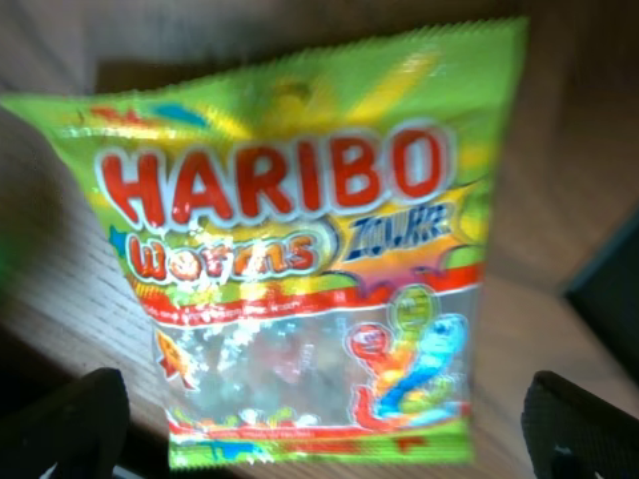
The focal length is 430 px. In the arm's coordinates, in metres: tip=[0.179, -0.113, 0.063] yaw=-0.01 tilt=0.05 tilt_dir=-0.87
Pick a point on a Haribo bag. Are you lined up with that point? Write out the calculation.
Haribo bag: pixel (284, 178)
Going straight down, the gripper lands at: (313, 262)
Error right in the image ~ -0.009 m
Error up in the image ~ 0.028 m
Image right, in the arm's axes = (cos(yaw), sin(yaw)) = (cos(-0.01), sin(-0.01)) = (1.000, -0.010)
Image up, in the arm's axes = (-sin(yaw), cos(yaw)) = (0.010, 1.000)
Move = error right * image right + error up * image up = -0.009 * (1.000, -0.010) + 0.028 * (0.010, 1.000) = (-0.009, 0.028) m
New position = tip + move = (0.179, -0.113) + (-0.009, 0.028) = (0.170, -0.085) m
Length of the move = sqrt((-0.009)**2 + 0.028**2) = 0.029 m
Lined up (within 0.02 m)? 0.029 >= 0.02, so no
